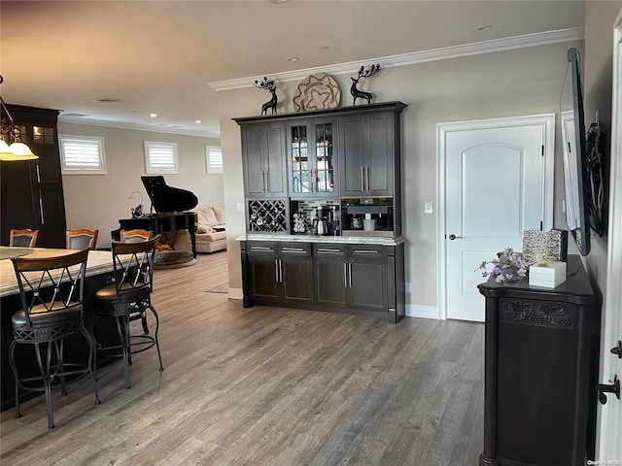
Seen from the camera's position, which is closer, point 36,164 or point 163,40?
point 163,40

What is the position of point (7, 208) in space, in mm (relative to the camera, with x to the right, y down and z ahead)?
(-4648, -379, 6828)

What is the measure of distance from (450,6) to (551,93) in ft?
5.09

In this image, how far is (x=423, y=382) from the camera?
345 cm

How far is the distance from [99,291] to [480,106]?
3981mm

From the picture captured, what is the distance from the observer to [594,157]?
1.91 m

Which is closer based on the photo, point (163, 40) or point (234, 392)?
point (234, 392)

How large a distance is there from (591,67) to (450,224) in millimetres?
2613

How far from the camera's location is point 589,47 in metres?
2.49

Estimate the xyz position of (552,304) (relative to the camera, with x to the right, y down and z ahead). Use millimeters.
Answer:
(1136, 336, 2100)

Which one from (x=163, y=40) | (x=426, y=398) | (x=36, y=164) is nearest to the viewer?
(x=426, y=398)

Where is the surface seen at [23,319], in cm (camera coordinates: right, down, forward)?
(-187, 57, 291)

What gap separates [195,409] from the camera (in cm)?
315

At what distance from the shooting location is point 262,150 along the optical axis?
5.49 metres

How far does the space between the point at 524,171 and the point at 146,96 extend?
5.23m

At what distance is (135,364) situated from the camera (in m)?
3.99

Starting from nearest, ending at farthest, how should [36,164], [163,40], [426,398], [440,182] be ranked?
[426,398] < [163,40] < [440,182] < [36,164]

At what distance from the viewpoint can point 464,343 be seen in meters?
4.27

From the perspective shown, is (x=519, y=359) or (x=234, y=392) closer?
(x=519, y=359)

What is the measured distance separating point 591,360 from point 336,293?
3.30 meters

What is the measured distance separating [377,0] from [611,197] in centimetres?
237

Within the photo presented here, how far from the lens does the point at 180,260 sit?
357 inches

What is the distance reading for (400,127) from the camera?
16.3ft
